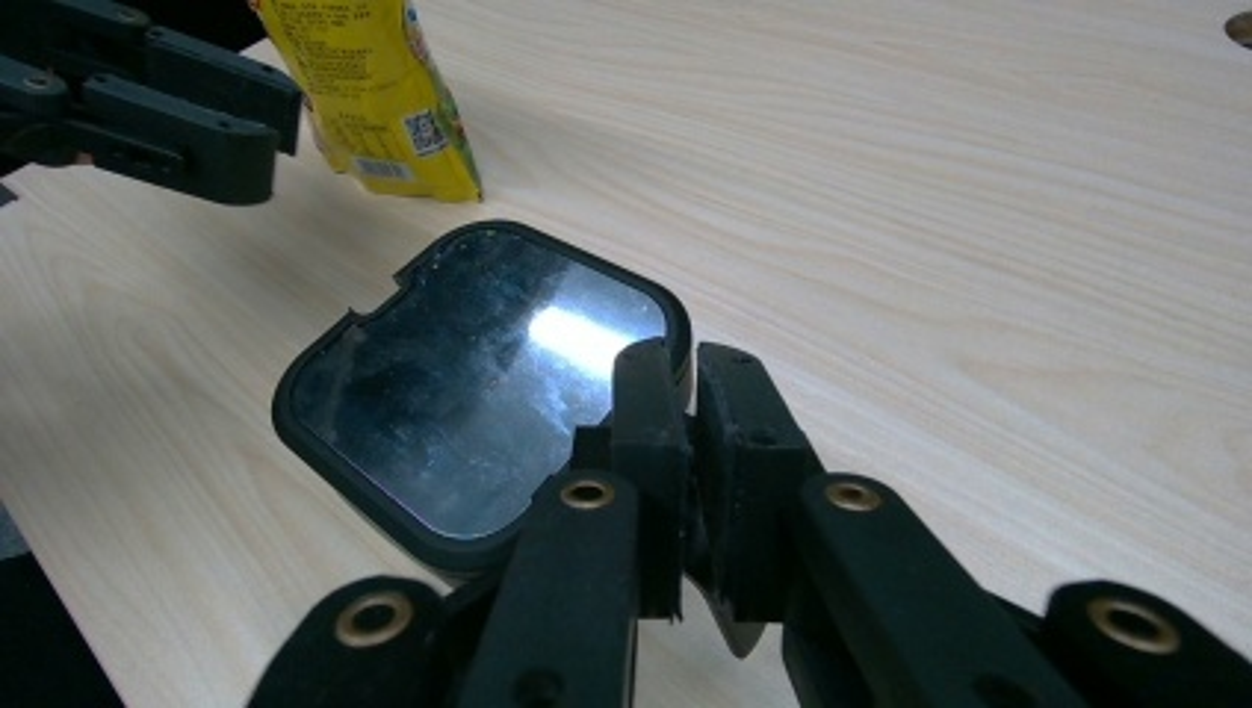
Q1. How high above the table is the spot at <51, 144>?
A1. 11 centimetres

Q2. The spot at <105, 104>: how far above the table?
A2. 11 centimetres

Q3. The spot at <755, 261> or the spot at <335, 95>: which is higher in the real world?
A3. the spot at <335, 95>

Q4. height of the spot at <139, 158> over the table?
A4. 10 centimetres

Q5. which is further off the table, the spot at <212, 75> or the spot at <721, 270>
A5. the spot at <212, 75>

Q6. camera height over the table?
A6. 19 centimetres

